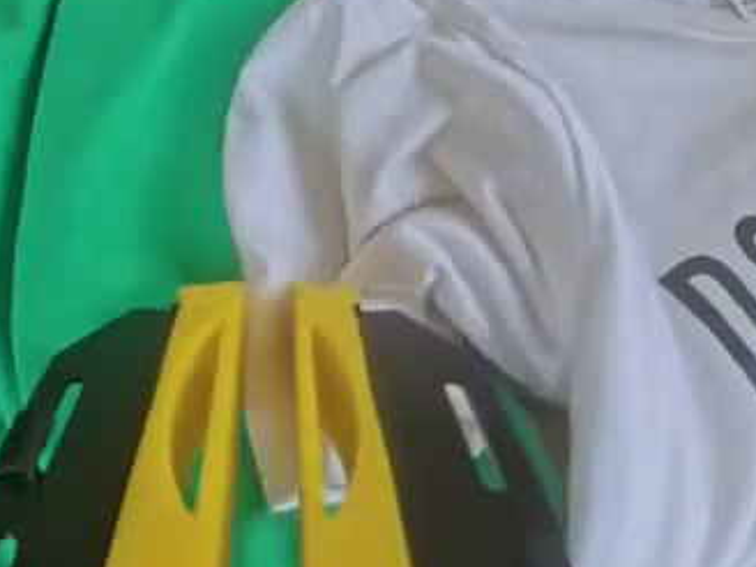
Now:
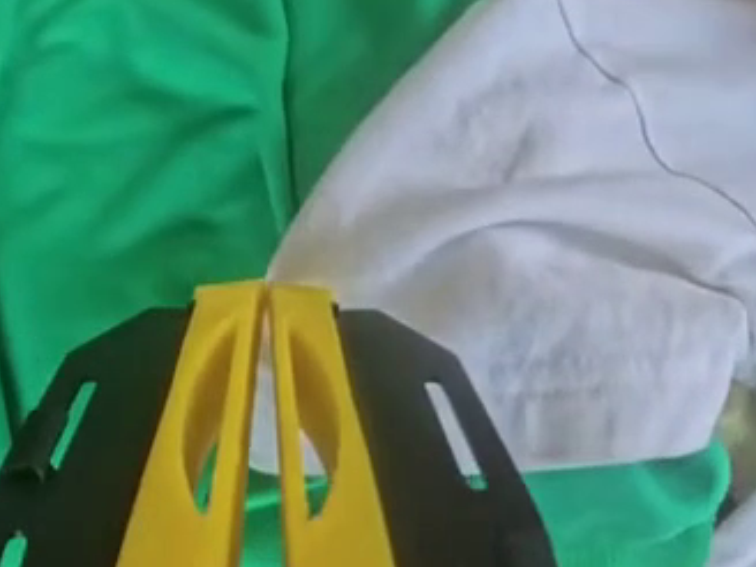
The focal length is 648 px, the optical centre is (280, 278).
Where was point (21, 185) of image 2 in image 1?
out of view
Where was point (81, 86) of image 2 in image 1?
out of view
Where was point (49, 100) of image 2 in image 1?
out of view
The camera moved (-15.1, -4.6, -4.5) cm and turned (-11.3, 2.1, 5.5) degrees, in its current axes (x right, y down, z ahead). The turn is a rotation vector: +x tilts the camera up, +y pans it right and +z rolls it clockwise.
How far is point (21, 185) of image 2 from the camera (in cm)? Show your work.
Match in image 1: out of view, so can't triangulate
Estimated depth ≈ 32.8 cm
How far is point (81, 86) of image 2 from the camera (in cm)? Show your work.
Match in image 1: out of view, so can't triangulate
Estimated depth ≈ 35.2 cm
